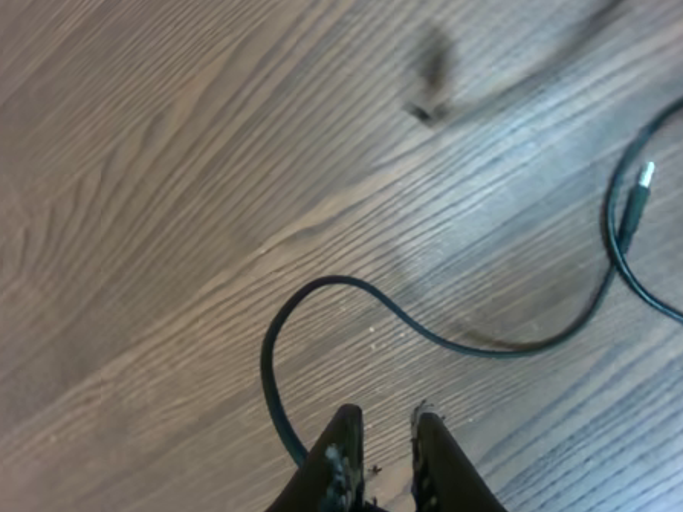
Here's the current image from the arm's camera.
The real-world distance between the spot at pixel (155, 176) and the small plug near (647, 179) is approximately thirty-one centimetres.
Looking at the spot at pixel (55, 359) and the small plug near (647, 179), the camera sits closer to the small plug near (647, 179).
Taking the spot at pixel (659, 72) as the reference, the spot at pixel (155, 176) is farther away by twelve centimetres.
